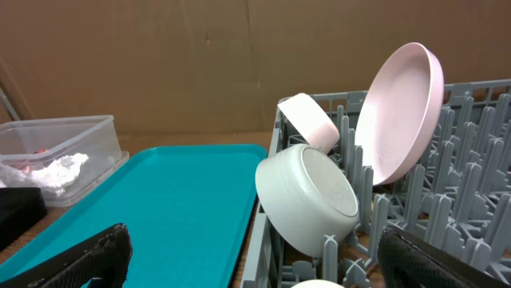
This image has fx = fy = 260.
| width across the small white bowl near (307, 198) | 0.100 m |
| the small white bowl near (307, 198) observed depth | 0.222 m |
